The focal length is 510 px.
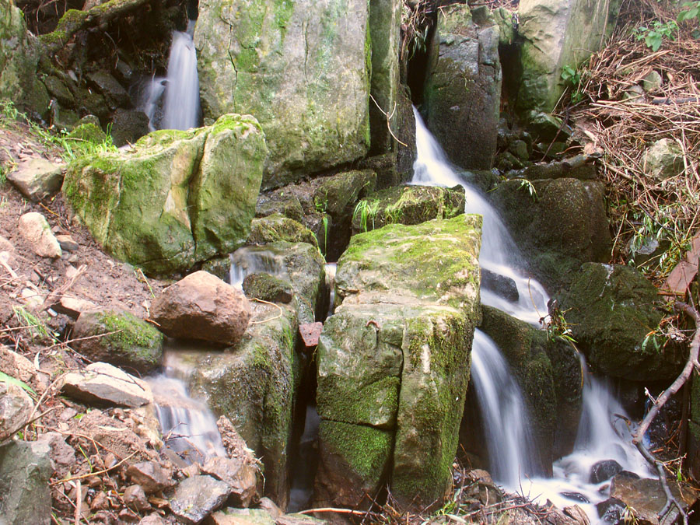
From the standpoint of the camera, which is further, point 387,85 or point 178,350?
point 387,85

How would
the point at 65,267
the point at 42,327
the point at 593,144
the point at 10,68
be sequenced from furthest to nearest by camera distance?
the point at 593,144 > the point at 10,68 > the point at 65,267 > the point at 42,327

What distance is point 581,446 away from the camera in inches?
161

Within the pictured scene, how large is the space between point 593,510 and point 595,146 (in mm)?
4933

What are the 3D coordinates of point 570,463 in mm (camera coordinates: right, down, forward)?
(1698, 1545, 3904)

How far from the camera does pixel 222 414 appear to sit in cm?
244

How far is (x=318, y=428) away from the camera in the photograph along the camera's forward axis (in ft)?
9.60

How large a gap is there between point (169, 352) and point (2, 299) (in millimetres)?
783

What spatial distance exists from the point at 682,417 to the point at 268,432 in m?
3.04

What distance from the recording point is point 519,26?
305 inches

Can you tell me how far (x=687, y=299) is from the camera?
4066mm

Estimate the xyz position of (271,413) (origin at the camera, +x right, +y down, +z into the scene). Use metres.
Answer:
(-0.41, 0.80, 2.67)

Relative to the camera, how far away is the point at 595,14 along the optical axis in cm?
776

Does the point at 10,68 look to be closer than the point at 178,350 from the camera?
No

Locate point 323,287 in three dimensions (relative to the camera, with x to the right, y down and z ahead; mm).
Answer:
(-197, 189, 3842)

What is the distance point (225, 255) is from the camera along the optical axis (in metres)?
3.78

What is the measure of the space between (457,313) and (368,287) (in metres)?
0.64

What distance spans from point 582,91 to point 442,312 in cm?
633

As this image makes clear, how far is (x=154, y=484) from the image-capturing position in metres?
1.83

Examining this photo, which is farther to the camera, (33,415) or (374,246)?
(374,246)

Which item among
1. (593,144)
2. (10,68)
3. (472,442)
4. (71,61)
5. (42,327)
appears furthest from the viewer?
(593,144)

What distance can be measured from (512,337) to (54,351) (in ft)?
9.73

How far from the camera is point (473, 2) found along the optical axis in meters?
7.81
